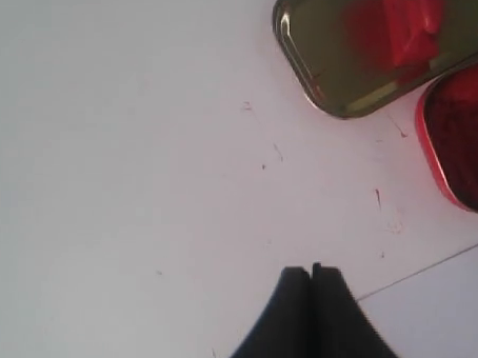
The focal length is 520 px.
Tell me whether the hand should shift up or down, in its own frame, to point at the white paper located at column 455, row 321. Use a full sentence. For pointing at the white paper located at column 455, row 321, the required vertical shift in the tool frame is down.
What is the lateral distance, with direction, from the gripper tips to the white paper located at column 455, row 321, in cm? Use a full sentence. Taken left-right from the claw, the white paper located at column 455, row 321 is located 8.7 centimetres right.
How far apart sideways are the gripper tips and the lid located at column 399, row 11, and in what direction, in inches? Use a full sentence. Taken left-right from the claw, the lid located at column 399, row 11 is located 2.0 inches right.
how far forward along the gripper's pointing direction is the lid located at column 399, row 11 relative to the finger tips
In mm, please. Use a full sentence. The approach depth from the fingertips to the lid located at column 399, row 11 is about 199 millimetres.
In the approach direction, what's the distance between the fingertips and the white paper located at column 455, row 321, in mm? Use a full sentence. The forward offset of the white paper located at column 455, row 321 from the gripper's fingertips along the gripper's pointing direction is 152 millimetres.
